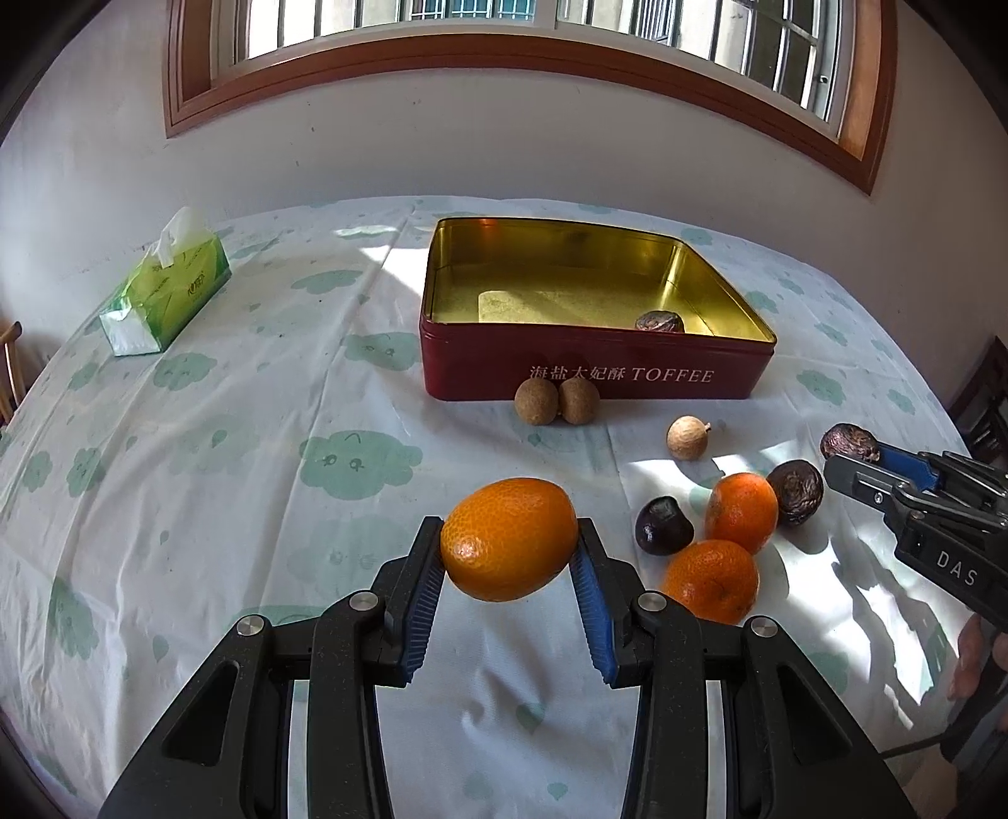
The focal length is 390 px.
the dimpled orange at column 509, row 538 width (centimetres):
4
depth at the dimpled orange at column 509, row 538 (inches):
4
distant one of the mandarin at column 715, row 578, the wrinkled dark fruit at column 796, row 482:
wrinkled dark fruit
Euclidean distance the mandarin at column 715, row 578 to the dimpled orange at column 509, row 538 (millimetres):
89
